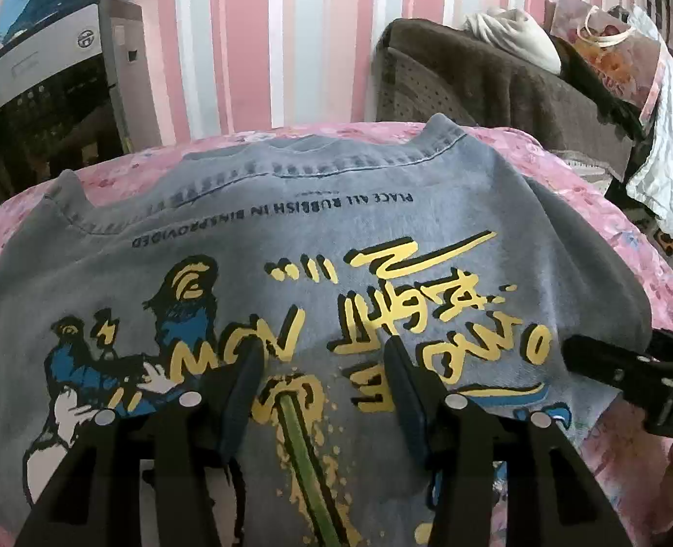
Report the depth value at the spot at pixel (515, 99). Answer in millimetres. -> 422
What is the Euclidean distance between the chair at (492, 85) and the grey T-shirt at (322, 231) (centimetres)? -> 51.7
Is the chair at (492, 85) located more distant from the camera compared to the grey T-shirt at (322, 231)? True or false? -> true
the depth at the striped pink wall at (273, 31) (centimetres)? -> 58.7
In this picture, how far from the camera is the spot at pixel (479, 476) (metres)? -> 0.050
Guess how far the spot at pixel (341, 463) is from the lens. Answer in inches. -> 3.4
